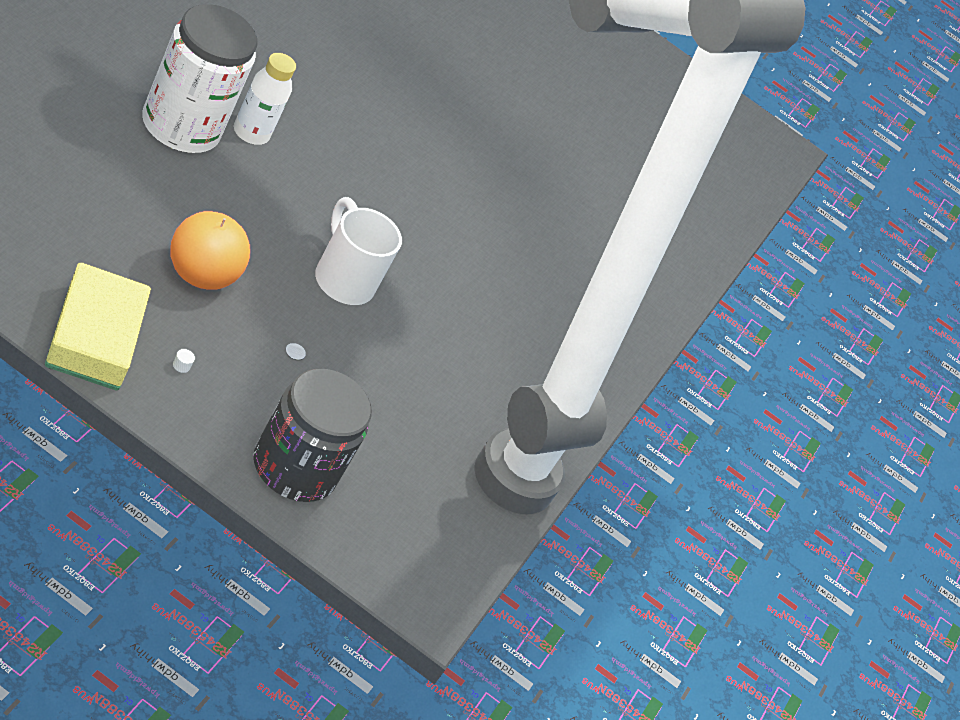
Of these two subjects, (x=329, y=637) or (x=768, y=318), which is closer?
(x=329, y=637)

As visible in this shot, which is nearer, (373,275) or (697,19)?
(697,19)

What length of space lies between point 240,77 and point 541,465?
1.690 feet

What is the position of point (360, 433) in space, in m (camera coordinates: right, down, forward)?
(-0.110, 0.068, 1.873)

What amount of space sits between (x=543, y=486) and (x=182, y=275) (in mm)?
416

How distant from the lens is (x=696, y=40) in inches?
67.32

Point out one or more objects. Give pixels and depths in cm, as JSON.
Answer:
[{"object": "cap", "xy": [183, 361], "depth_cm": 195.9}, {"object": "bottle", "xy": [265, 100], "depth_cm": 218.1}]

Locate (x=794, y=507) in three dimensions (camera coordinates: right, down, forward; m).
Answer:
(0.554, 0.260, 3.579)

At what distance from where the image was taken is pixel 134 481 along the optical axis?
119.21 inches

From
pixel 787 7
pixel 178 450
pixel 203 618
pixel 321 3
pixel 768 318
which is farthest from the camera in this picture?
pixel 768 318

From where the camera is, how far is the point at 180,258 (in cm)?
201.1

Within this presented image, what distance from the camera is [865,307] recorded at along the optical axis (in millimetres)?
4044

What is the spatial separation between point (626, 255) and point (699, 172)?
106mm

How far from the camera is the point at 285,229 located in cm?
215.8

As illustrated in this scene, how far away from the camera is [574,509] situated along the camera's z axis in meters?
3.358

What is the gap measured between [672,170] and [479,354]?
1.453 feet

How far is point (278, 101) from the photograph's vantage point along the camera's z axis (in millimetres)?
2184

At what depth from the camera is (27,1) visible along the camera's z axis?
222.7 cm
